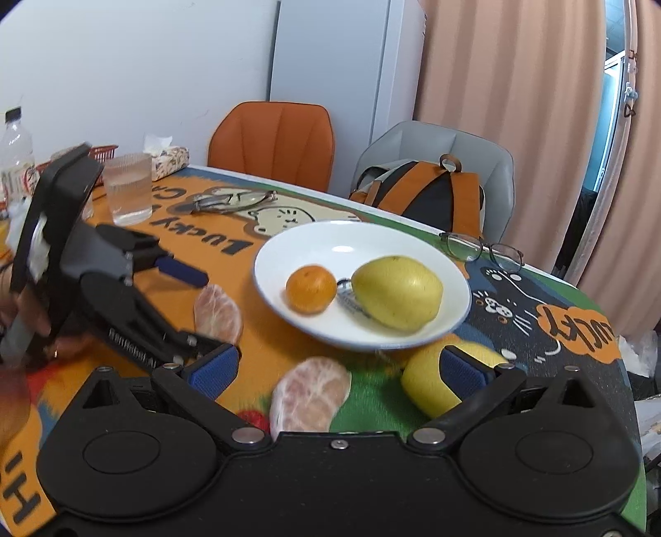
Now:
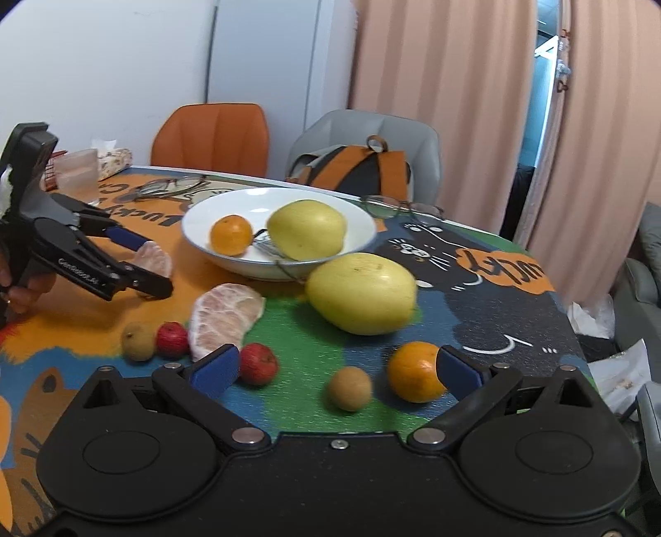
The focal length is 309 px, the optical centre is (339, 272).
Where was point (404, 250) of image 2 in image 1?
[488, 307]
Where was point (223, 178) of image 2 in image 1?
[289, 192]
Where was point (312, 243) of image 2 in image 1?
[405, 313]
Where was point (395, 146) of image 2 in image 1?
[468, 167]
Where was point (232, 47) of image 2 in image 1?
[296, 45]
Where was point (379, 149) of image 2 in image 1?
[452, 168]
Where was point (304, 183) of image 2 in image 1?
[373, 203]
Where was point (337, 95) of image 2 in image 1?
[405, 104]
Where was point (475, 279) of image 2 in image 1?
[555, 346]
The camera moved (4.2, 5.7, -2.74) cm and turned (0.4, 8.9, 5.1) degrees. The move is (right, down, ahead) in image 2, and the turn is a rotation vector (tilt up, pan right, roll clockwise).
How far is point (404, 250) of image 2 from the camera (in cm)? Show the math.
In image 1: (488, 307)
Lens distortion: too large to triangulate
Depth by eye ≈ 37.7 cm
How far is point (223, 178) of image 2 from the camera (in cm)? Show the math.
In image 1: (289, 192)
Lens distortion: too large to triangulate
Depth by eye ≈ 57.6 cm
